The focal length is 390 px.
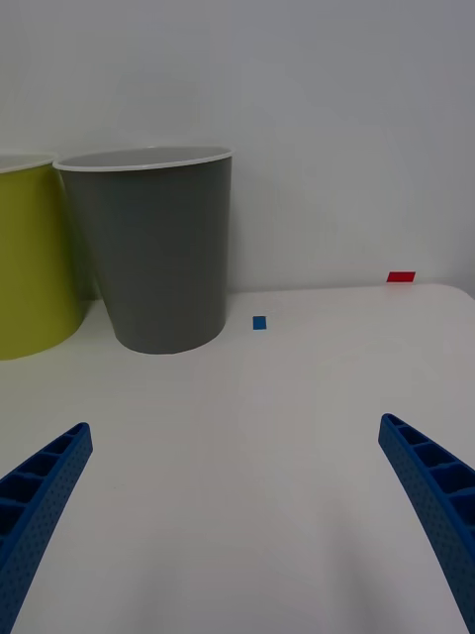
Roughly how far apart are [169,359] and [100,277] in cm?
13.0

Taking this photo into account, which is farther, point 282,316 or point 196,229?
point 282,316

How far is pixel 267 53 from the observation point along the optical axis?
489mm

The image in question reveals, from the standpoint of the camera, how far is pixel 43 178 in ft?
1.456

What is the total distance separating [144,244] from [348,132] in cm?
33.5

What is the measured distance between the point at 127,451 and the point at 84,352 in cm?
19.5

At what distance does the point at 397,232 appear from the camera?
0.610m

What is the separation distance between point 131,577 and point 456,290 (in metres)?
0.605

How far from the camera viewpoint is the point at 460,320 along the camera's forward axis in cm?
54.2

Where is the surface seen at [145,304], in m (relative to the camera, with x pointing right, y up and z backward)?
(-0.103, 0.018, -0.458)

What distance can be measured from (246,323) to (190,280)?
0.442ft

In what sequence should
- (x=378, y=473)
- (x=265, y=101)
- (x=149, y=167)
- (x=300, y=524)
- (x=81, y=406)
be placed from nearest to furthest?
(x=300, y=524)
(x=378, y=473)
(x=149, y=167)
(x=81, y=406)
(x=265, y=101)

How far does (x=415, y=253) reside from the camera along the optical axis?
0.627 m

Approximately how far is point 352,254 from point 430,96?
9.25 inches

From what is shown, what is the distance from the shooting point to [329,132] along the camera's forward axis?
0.536 metres

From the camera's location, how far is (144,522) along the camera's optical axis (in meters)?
0.299

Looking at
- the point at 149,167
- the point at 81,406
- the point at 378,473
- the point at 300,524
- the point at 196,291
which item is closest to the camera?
the point at 300,524

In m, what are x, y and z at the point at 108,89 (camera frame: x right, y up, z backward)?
(-0.164, 0.302, -0.506)

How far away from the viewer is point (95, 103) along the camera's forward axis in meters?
0.513

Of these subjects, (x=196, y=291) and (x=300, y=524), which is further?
(x=196, y=291)

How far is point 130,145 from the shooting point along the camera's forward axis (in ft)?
1.774

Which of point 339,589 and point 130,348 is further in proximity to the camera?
point 130,348

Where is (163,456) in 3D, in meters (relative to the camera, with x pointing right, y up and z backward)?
(-0.064, -0.125, -0.355)
